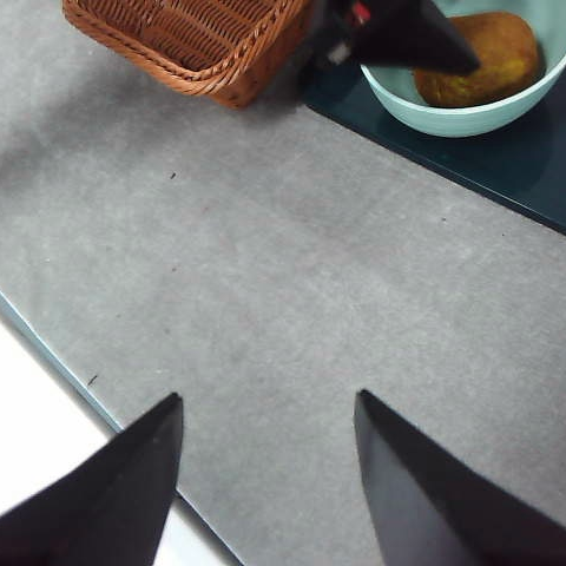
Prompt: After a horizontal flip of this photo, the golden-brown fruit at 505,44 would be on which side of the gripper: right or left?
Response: left

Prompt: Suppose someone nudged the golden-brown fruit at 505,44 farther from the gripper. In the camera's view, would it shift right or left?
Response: right

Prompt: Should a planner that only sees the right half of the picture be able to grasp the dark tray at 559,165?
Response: yes

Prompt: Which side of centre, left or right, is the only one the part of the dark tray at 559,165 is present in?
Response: right

